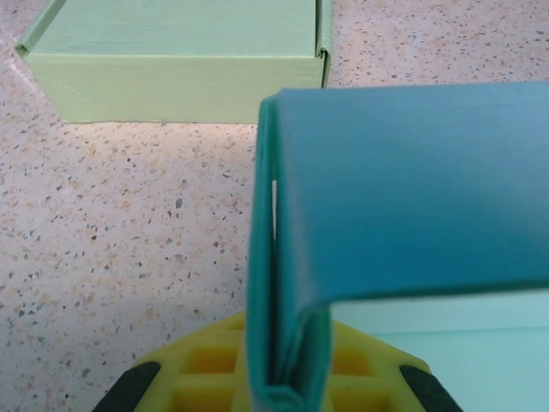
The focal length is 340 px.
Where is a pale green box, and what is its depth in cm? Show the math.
Position in the image: (109, 60)
Edges: (26, 61), (329, 61)
Span in the image = 329 - 26 = 303 px
True span ≈ 14.8 cm
Distance = focal length * true span / span in the image = 340 * 14.8 / 303 = 16.6 cm
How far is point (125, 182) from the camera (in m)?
0.17
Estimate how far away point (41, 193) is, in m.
0.17
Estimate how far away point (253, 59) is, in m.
0.15
